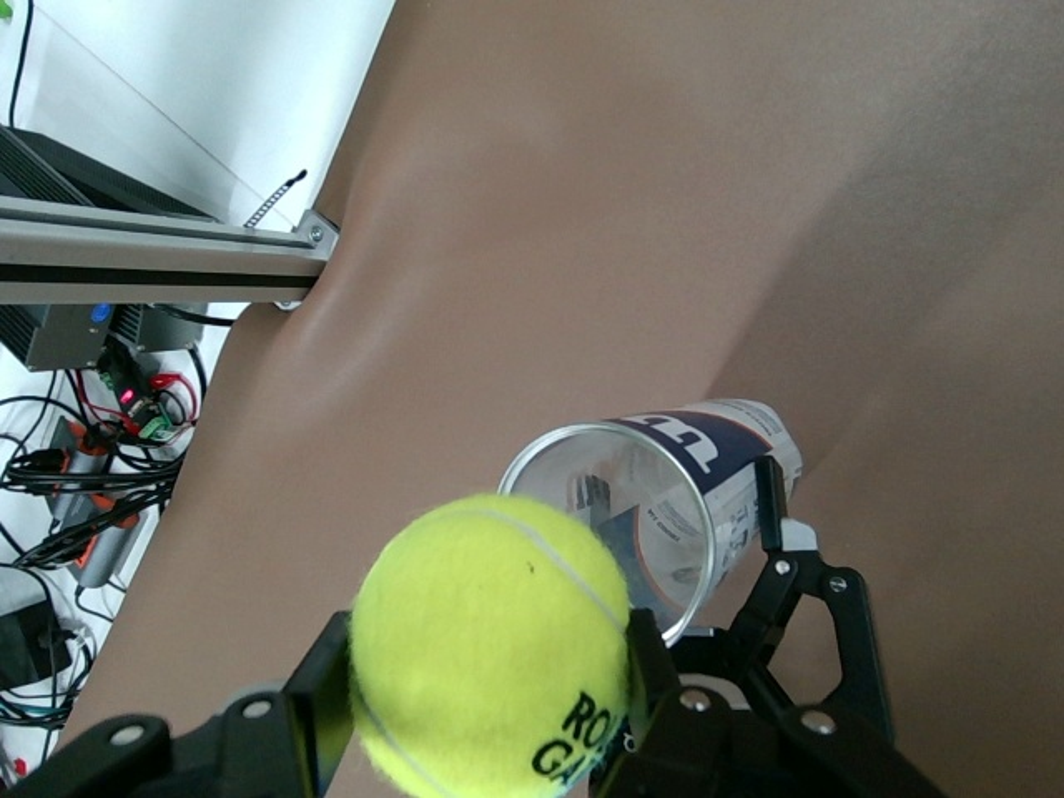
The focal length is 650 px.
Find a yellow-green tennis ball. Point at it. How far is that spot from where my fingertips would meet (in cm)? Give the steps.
Where the fingertips would meet: pixel (493, 635), depth ≈ 16.4 cm
Yellow-green tennis ball: pixel (489, 619), depth ≈ 12.2 cm
Ahead = object depth - fingertip depth = 12.2 - 16.4 = -4.2 cm
Right of the fingertips ≈ 0.2 cm
Down from the fingertips ≈ -1.8 cm
Distance = sqrt(ahead^2 + right^2 + down^2) = sqrt((-4.2)^2 + 0.2^2 + (-1.8)^2) = 4.6 cm
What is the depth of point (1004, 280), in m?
0.322
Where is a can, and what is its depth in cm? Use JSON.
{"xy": [662, 482], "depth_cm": 23.3}
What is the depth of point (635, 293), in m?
0.397
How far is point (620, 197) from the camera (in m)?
0.392
